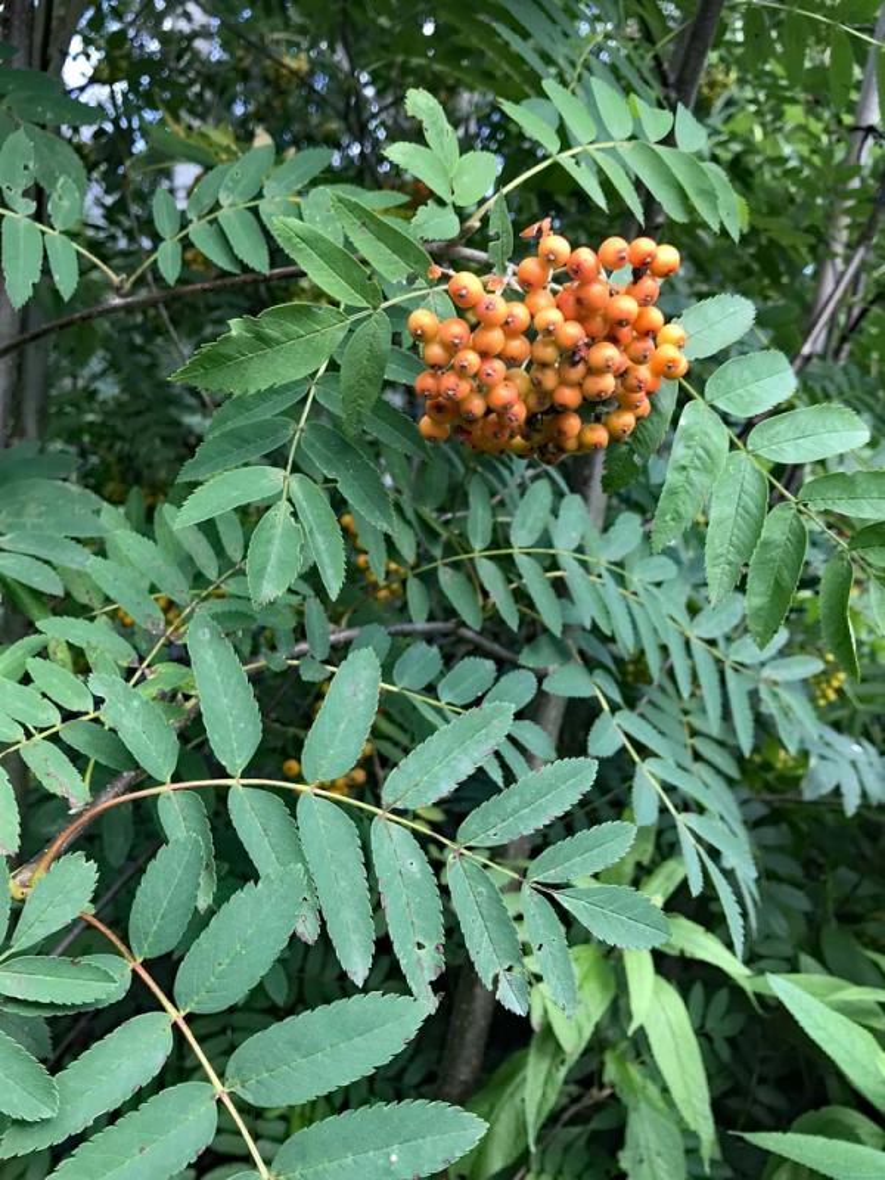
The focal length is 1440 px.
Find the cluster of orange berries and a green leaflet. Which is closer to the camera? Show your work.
Cluster of orange berries: pixel (550, 351), depth ≈ 45.1 cm
Green leaflet: pixel (322, 1049), depth ≈ 34.7 cm
Depths: 34.7 < 45.1
Closer: green leaflet
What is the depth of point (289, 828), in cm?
39.7
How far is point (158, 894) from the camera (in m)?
0.365
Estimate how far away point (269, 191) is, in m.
0.555
